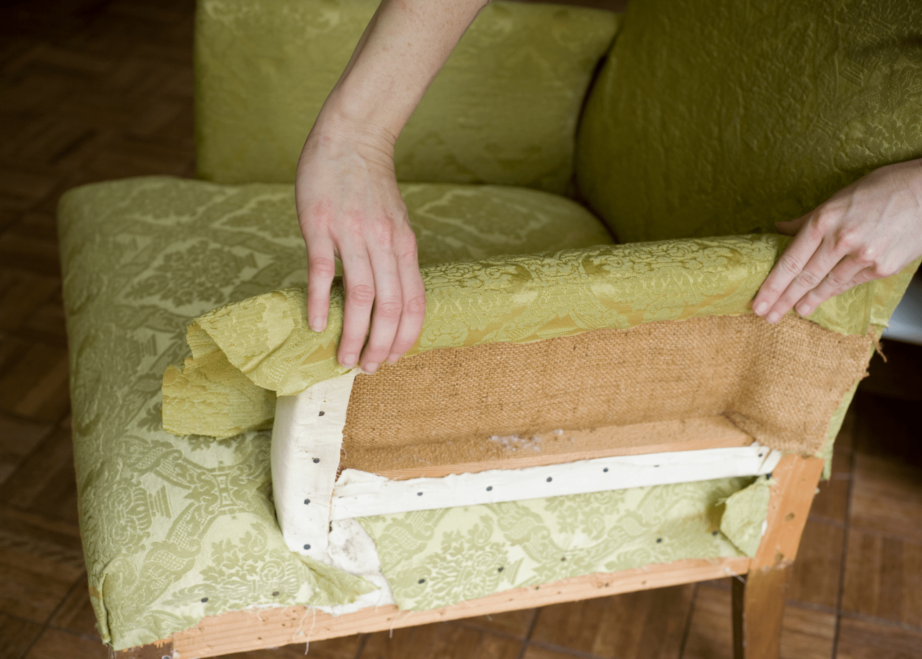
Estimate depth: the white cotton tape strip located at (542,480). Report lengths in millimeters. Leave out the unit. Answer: 934
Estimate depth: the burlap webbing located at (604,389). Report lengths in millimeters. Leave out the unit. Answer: 908
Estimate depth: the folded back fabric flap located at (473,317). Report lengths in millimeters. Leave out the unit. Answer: 809
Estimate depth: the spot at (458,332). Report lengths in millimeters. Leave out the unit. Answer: 813
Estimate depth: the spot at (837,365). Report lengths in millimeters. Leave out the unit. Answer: 904
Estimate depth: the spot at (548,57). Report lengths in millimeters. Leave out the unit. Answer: 1215
